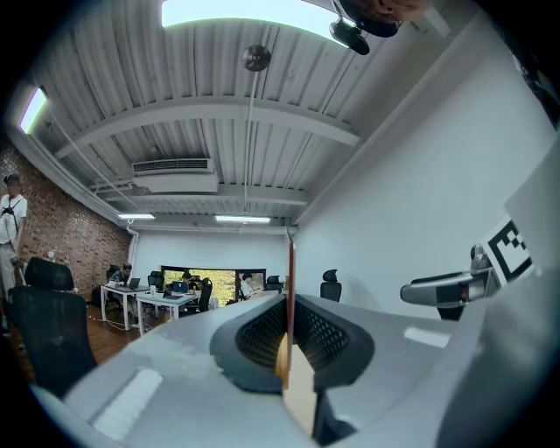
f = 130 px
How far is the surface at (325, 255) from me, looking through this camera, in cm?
Roughly 228.6 cm.
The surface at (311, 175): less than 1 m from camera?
No.
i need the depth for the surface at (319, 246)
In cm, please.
Roughly 249.8 cm.
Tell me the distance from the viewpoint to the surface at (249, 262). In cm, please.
Roughly 380.3 cm.
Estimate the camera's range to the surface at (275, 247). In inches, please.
Roughly 161.0 in.
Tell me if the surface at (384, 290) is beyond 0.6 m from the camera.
Yes.
